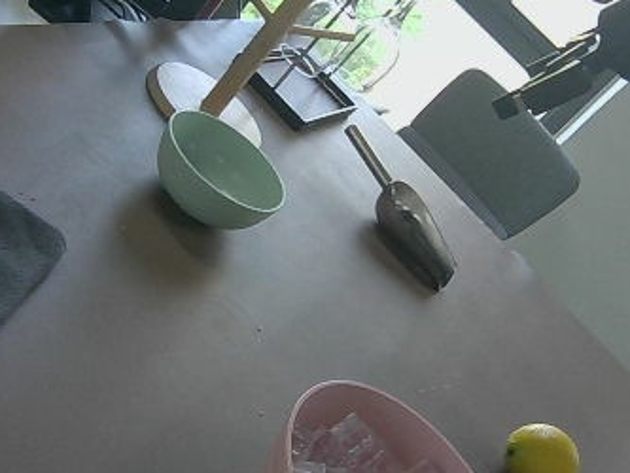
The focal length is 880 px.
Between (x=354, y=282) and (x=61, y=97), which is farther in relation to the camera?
(x=354, y=282)

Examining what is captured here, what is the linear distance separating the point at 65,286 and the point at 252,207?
204 mm

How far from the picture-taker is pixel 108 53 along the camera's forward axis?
3.129 ft

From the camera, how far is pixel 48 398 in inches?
22.32

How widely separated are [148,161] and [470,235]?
616mm

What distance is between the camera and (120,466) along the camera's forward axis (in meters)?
0.566

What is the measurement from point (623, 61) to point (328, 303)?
36.1 cm

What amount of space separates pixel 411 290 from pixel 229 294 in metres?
0.324

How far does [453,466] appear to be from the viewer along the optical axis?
65.1 centimetres

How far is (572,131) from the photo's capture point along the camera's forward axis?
7.878 feet

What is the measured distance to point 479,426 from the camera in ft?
3.015

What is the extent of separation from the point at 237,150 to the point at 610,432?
635 mm

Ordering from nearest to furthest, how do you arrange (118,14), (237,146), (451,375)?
1. (237,146)
2. (451,375)
3. (118,14)

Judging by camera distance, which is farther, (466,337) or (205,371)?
(466,337)

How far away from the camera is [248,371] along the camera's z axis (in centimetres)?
72.4

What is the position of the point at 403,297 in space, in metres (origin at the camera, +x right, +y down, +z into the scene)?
(0.103, 0.071, 1.015)

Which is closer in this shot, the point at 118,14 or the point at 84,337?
the point at 84,337

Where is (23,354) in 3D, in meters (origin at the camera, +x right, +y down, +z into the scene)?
(-0.189, 0.077, 0.578)

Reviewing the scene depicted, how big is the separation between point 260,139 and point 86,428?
20.83 inches

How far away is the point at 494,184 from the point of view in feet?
7.472

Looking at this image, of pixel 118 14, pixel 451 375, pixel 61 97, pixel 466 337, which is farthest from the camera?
pixel 118 14

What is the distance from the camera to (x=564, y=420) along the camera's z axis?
3.526 ft

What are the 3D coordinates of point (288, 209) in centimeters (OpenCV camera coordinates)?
(-2.9, -3.0, 97.9)
